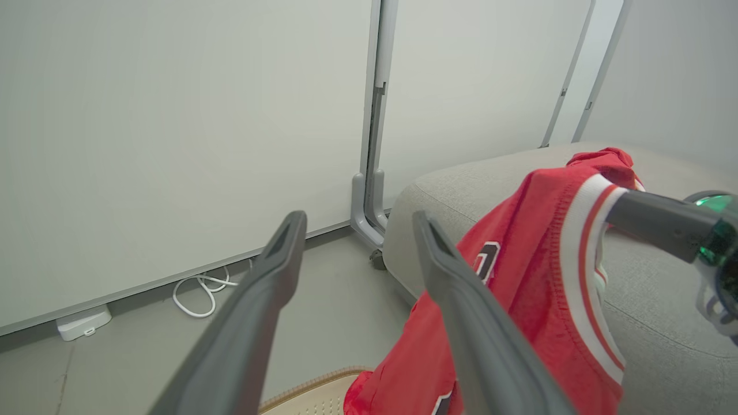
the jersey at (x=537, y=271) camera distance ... 16cm
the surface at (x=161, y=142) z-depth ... 53cm
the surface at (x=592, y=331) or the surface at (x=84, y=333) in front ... The surface at (x=592, y=331)
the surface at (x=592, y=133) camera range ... 127cm
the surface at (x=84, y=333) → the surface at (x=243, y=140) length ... 55cm
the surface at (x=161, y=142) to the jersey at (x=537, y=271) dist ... 64cm
